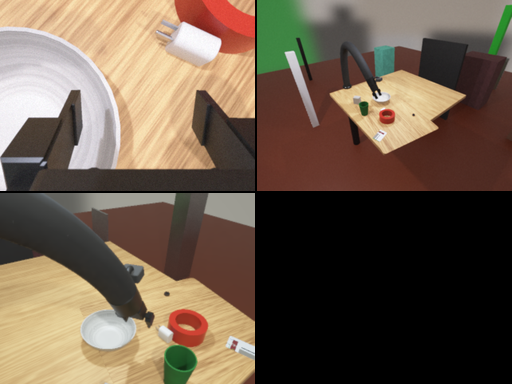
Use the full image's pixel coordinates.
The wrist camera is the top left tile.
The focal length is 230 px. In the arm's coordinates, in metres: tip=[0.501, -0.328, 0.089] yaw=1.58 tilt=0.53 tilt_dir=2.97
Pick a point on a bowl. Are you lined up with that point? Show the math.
Bowl: pixel (14, 92)
Going straight down, the gripper lands at: (119, 111)
Error right in the picture ≈ -0.094 m
Error up in the picture ≈ 0.016 m
Picture right, in the arm's axes = (cos(yaw), sin(yaw)) = (cos(1.58), sin(1.58)) = (-0.009, 1.000)
Picture up, in the arm's axes = (-sin(yaw), cos(yaw)) = (-1.000, -0.009)
Move = error right × picture right + error up × picture up = -0.094 × (-0.009, 1.000) + 0.016 × (-1.000, -0.009) = (-0.015, -0.094) m
New position = tip + move = (0.501, -0.328) + (-0.015, -0.094) = (0.486, -0.422) m
Distance to move = √((-0.015)² + (-0.094)²) = 0.095 m
Lined up (within 0.02 m)? 0.095 ≥ 0.02, so no
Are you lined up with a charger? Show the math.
Charger: pixel (190, 43)
Going straight down, the gripper lands at: (119, 111)
Error right in the picture ≈ 0.056 m
Error up in the picture ≈ 0.056 m
Picture right, in the arm's axes = (cos(yaw), sin(yaw)) = (cos(1.58), sin(1.58)) = (-0.009, 1.000)
Picture up, in the arm's axes = (-sin(yaw), cos(yaw)) = (-1.000, -0.009)
Move = error right × picture right + error up × picture up = 0.056 × (-0.009, 1.000) + 0.056 × (-1.000, -0.009) = (-0.057, 0.055) m
New position = tip + move = (0.501, -0.328) + (-0.057, 0.055) = (0.444, -0.273) m
Distance to move = √((-0.057)² + 0.055²) = 0.079 m
Lined up (within 0.02 m)? 0.079 ≥ 0.02, so no
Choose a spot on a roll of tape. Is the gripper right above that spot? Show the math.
Roll of tape: pixel (219, 14)
Going straight down, the gripper lands at: (119, 111)
Error right in the picture ≈ 0.078 m
Error up in the picture ≈ 0.079 m
Picture right, in the arm's axes = (cos(yaw), sin(yaw)) = (cos(1.58), sin(1.58)) = (-0.009, 1.000)
Picture up, in the arm's axes = (-sin(yaw), cos(yaw)) = (-1.000, -0.009)
Move = error right × picture right + error up × picture up = 0.078 × (-0.009, 1.000) + 0.079 × (-1.000, -0.009) = (-0.080, 0.077) m
New position = tip + move = (0.501, -0.328) + (-0.080, 0.077) = (0.421, -0.251) m
Distance to move = √((-0.080)² + 0.077²) = 0.111 m
Lined up (within 0.02 m)? 0.111 ≥ 0.02, so no
